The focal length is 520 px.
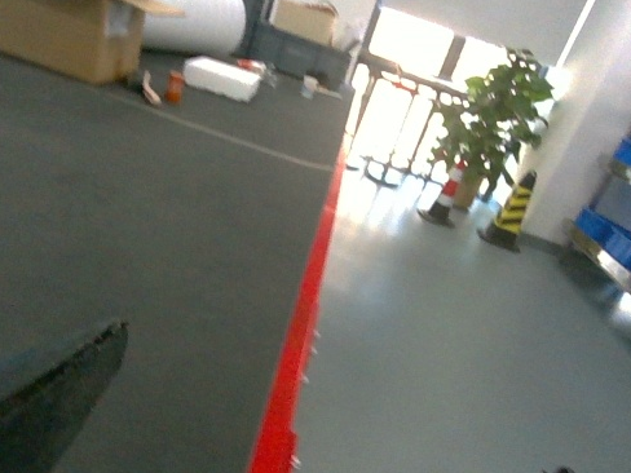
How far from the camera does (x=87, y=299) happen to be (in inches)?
23.37

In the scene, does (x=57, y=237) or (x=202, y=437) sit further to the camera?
(x=57, y=237)

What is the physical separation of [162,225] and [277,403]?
464mm

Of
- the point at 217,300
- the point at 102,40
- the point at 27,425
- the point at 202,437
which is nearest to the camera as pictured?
the point at 27,425

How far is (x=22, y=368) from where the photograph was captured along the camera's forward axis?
7.5 centimetres

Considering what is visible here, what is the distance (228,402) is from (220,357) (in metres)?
0.077

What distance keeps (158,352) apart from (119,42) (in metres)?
1.794

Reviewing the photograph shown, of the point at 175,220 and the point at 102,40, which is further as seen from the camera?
the point at 102,40

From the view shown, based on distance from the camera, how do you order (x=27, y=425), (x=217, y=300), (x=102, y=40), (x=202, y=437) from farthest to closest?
(x=102, y=40), (x=217, y=300), (x=202, y=437), (x=27, y=425)

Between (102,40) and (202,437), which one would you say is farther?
(102,40)

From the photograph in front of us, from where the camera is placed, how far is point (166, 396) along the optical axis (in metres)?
0.499

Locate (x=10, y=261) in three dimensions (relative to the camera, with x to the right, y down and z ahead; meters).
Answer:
(-0.365, 0.031, 0.607)

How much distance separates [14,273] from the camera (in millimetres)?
587

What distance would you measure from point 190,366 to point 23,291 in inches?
8.13

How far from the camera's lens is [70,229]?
2.392ft

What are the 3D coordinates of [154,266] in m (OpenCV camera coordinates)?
(-0.228, 0.044, 0.726)

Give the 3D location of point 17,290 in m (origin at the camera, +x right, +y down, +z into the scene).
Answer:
(-0.331, 0.060, 0.562)

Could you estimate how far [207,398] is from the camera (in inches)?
20.12

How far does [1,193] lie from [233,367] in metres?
0.479

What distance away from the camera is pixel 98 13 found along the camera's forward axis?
1.791 metres

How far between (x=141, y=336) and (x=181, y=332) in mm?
49

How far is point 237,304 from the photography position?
0.697 metres

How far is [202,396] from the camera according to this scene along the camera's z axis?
0.513 meters
